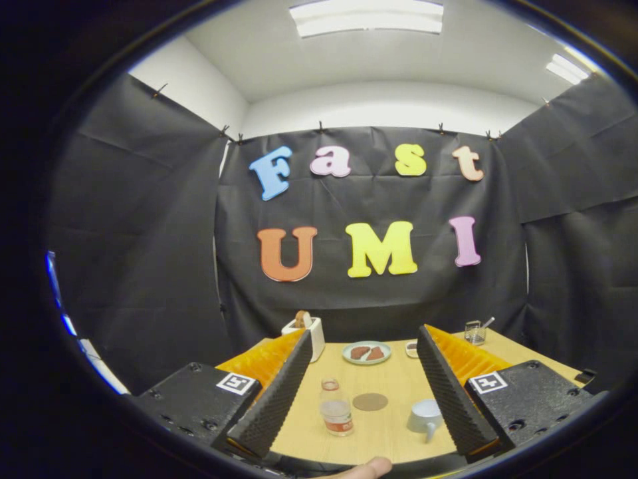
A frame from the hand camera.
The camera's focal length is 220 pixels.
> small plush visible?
no
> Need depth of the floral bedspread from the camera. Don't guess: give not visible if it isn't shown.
not visible
